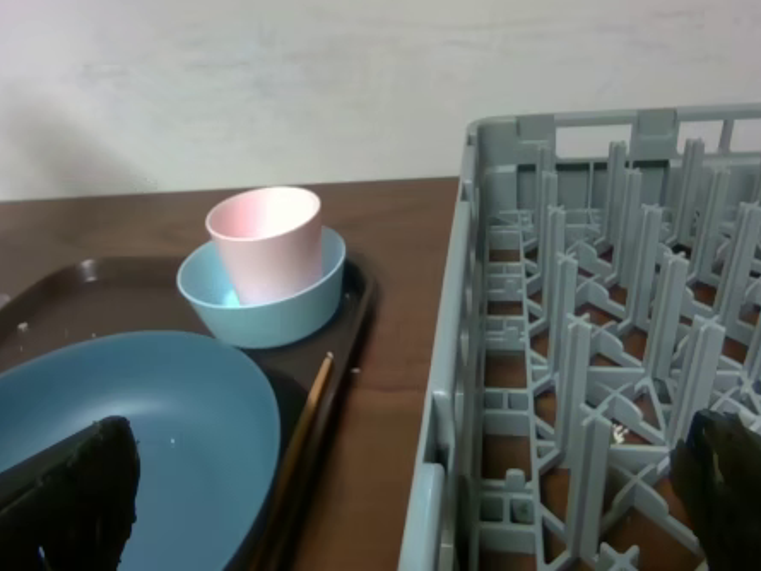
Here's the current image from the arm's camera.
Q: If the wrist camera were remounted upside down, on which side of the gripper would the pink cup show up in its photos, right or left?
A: Right.
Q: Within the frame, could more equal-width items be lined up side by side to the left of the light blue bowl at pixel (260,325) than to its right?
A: No.
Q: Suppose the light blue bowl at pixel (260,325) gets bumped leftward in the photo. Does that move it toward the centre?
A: No.
